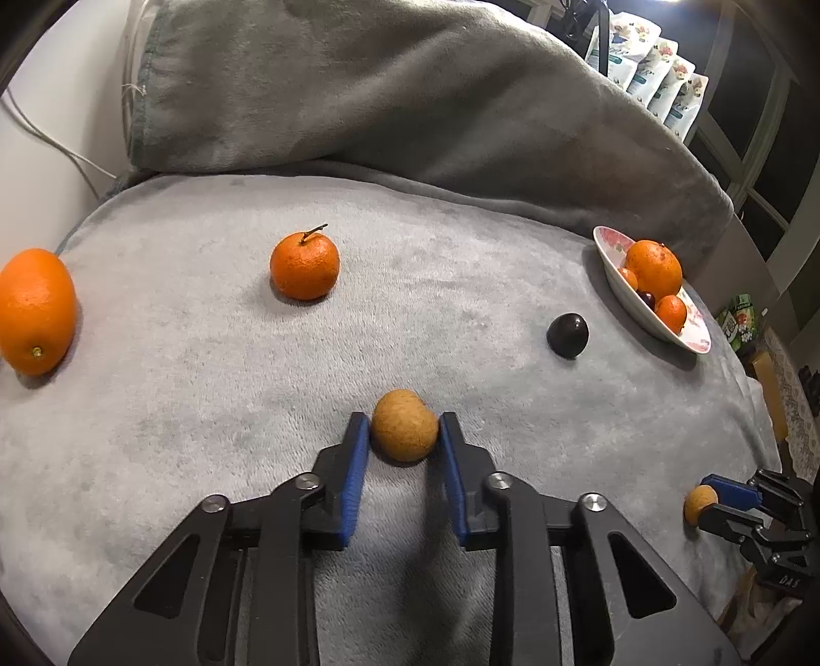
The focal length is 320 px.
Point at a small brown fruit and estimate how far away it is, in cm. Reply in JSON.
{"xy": [404, 432], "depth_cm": 10.8}
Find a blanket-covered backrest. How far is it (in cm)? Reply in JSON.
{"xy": [410, 92], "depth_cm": 19.4}
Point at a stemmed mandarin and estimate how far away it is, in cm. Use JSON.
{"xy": [304, 265], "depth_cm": 14.3}
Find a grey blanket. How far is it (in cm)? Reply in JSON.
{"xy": [231, 390], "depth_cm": 11.7}
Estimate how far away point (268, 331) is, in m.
0.140
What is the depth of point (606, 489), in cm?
12.2
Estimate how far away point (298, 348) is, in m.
0.139
